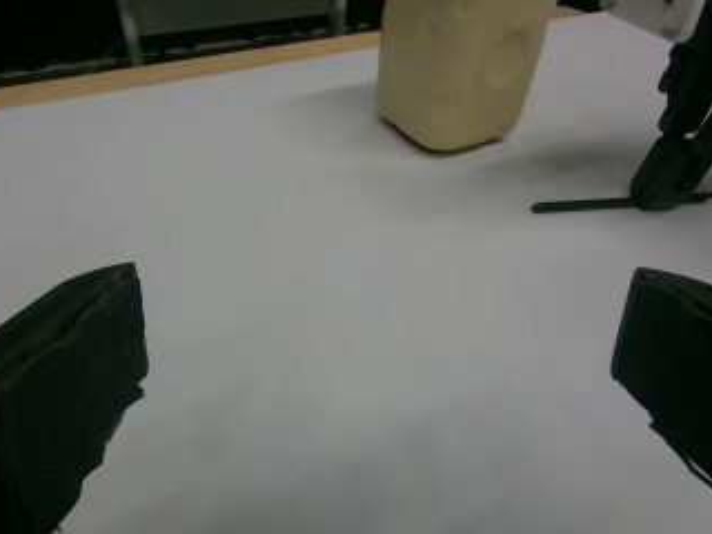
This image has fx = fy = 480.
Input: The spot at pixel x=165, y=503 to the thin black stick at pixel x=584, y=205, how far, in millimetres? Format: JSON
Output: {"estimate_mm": 266}
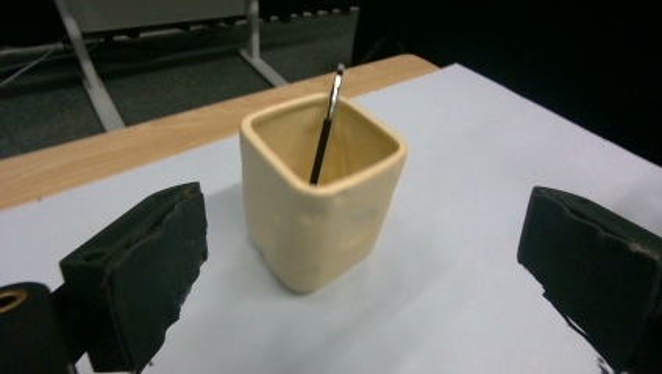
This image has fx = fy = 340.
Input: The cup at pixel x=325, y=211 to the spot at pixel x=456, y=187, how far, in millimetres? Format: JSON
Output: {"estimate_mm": 220}
